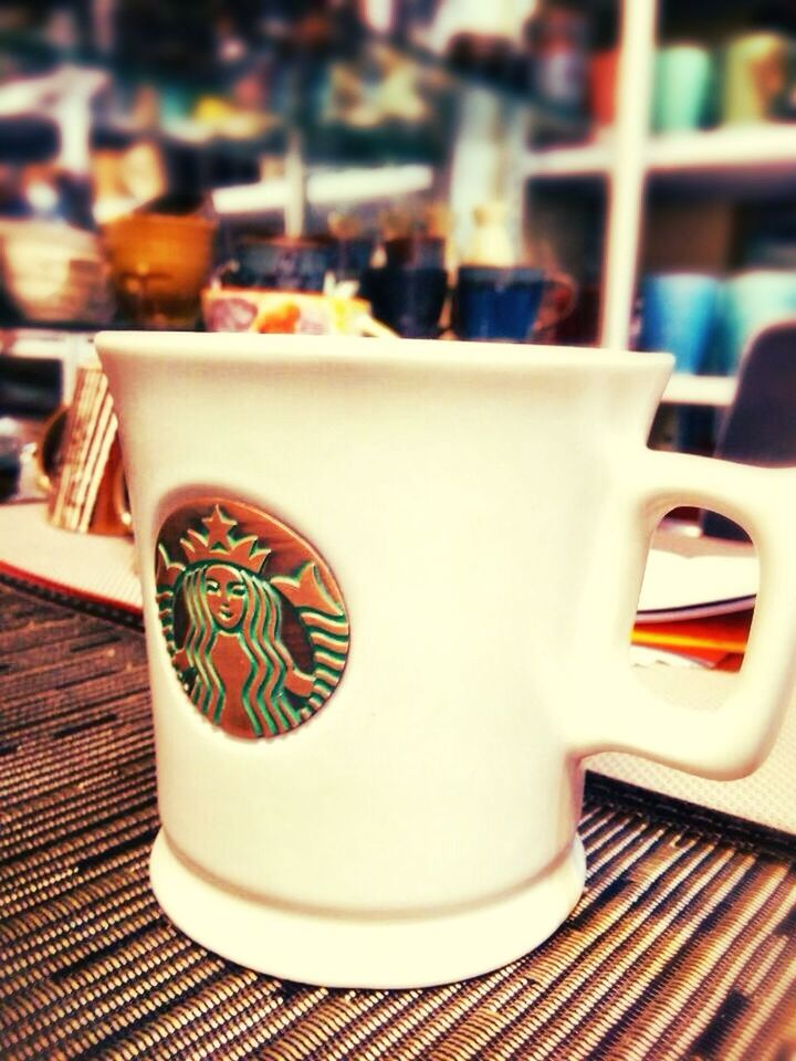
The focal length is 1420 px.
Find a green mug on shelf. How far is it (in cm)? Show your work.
Pixel: (682, 87)
Opposite edges: (676, 130), (689, 44)
Span in pixels = √((689 - 676)² + (130 - 44)²) = 87 px
Real span ≈ 10.8 cm
Depth = focal length × real span / span in pixels = 1420 × 10.8 / 87 = 176.3 cm
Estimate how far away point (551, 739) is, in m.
0.55
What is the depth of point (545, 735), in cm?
55.0
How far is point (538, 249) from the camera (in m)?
2.04
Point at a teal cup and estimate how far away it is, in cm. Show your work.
Pixel: (680, 316)
Opposite edges: (676, 273), (685, 371)
Span in pixels = √((685 - 676)² + (371 - 273)²) = 98 px
Real span ≈ 12.2 cm
Depth = focal length × real span / span in pixels = 1420 × 12.2 / 98 = 176.8 cm
